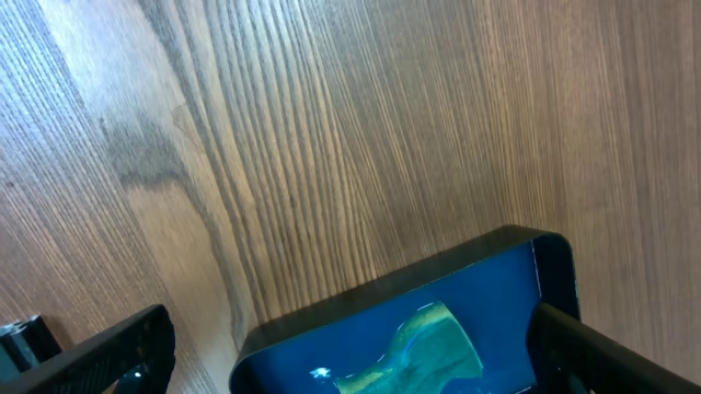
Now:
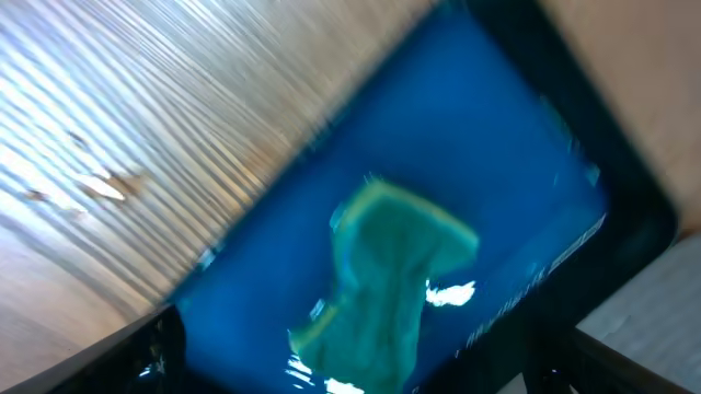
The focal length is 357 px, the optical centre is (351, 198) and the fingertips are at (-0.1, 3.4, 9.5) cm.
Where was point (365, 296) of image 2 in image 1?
[410, 374]
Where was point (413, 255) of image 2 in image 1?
[448, 359]
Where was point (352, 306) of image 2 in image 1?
[395, 377]
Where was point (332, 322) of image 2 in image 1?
[376, 382]
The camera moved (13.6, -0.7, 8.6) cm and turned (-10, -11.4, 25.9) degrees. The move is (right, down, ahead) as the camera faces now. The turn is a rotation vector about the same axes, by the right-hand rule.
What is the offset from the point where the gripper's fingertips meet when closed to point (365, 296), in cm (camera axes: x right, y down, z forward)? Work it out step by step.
In image 1: (410, 374)
Lens distortion: small
Without the rotation = (410, 374) rotated by (10, 11.4, -25.9) degrees = (538, 255)
Parallax in x = 538 - 365 = 173 px
Pixels from centre = 538 - 351 = 187 px
Depth = (focal length · move right - pixels from centre · move ahead) / parallax = (357 · 13.6 - 187 · 8.6) / 173 = (4855.2 - 1608.2) / 173 = 3247 / 173 = 18.8 cm
Right of the camera = (x - centre x) · depth / focal length = (365 - 351) · 18.8 / 357 = 0.7 cm
Down from the camera = (y - centre y) · depth / focal length = (296 - 198) · 18.8 / 357 = 5.2 cm
Offset = (right, down, depth) - fingertips = (0.7, 5.2, 18.8) - (-0.1, 3.4, 9.5) = (0.8, 1.8, 9.3) cm
Between the fingers? no
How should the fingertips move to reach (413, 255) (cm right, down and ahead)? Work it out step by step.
In image 1: (448, 359)
Lens distortion: small
Without the rotation = (448, 359) rotated by (10, 11.4, -25.9) degrees = (572, 226)
Parallax in x = 572 - 413 = 159 px
Pixels from centre = 572 - 351 = 221 px
Depth = (focal length · move right - pixels from centre · move ahead) / parallax = (357 · 13.6 - 221 · 8.6) / 159 = (4855.2 - 1900.6) / 159 = 2954.6 / 159 = 18.6 cm
Right of the camera = (x - centre x) · depth / focal length = (413 - 351) · 18.6 / 357 = 3.2 cm
Down from the camera = (y - centre y) · depth / focal length = (255 - 198) · 18.6 / 357 = 3.0 cm
Offset = (right, down, depth) - fingertips = (3.2, 3.0, 18.6) - (-0.1, 3.4, 9.5) = (3.3, -0.4, 9.1) cm
Between the fingers? no
